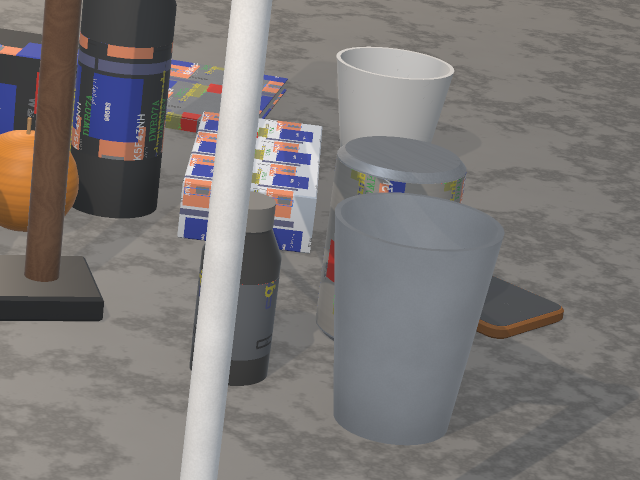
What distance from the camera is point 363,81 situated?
1.403m

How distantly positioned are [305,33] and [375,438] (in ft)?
2.826

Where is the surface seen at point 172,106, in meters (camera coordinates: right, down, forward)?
(-0.113, -0.102, 1.507)

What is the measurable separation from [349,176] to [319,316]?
3.58 inches

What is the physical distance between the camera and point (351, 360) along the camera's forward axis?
1005 mm

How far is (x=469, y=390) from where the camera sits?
109.0 centimetres

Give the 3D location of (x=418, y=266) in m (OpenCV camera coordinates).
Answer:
(0.048, 0.013, 0.967)

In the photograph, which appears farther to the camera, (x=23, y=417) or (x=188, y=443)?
(x=23, y=417)

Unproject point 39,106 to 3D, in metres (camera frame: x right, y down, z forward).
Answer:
(-0.155, -0.074, 1.094)

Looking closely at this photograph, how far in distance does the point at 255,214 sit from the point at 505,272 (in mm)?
292

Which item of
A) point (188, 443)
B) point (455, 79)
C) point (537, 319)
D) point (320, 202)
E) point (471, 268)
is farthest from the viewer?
point (455, 79)

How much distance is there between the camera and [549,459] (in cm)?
101.9

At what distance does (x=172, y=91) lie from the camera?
5.072 feet

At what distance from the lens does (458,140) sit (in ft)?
5.090

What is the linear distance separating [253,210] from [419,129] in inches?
16.11

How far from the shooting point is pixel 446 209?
3.414 feet

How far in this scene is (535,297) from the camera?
1217 millimetres

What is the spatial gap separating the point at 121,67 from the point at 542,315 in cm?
30.9

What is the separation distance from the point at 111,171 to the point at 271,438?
32.7 cm

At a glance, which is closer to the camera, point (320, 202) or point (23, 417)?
point (23, 417)

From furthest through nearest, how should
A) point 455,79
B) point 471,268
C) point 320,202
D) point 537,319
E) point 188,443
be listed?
point 455,79 → point 320,202 → point 537,319 → point 471,268 → point 188,443

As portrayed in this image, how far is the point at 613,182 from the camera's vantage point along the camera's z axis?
1.495 m

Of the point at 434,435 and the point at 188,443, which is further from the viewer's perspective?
the point at 434,435
